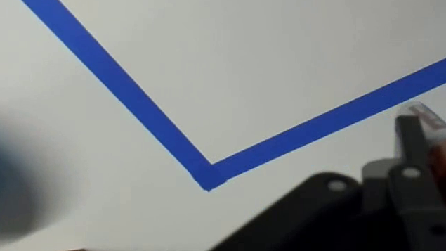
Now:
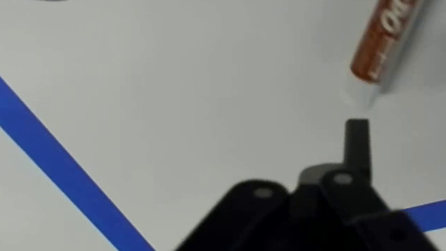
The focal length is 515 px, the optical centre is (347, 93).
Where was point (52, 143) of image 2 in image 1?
[126, 78]
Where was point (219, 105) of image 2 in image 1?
[235, 31]
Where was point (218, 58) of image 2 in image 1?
out of view
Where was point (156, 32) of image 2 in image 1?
out of view
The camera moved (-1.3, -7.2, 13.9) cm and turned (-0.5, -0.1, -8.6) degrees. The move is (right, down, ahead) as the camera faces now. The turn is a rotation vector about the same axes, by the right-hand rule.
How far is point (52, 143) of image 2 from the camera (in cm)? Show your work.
In image 1: (126, 78)
Lens distortion: small
With the camera's turn undone = (126, 78) rotated by (0.5, 0.1, 8.6) degrees = (132, 41)
Parallax in y = 41 - 143 = -102 px
Pixels from centre = 41 - 93 = -52 px
Depth = (focal length * move down - pixels from centre * move ahead) / parallax = (515 * (-7.2) - (-52) * 13.9) / (-102) = (-3708 - (-722.8)) / (-102) = -2985.2 / (-102) = 29.3 cm
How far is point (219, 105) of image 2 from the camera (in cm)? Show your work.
In image 1: (235, 31)
Lens distortion: small
With the camera's turn undone = (235, 31) rotated by (0.5, 0.1, 8.6) degrees = (247, 10)
Parallax in y = 10 - 105 = -95 px
Pixels from centre = 10 - 93 = -83 px
Depth = (focal length * move down - pixels from centre * move ahead) / parallax = (515 * (-7.2) - (-83) * 13.9) / (-95) = (-3708 - (-1153.7)) / (-95) = -2554.3 / (-95) = 26.9 cm
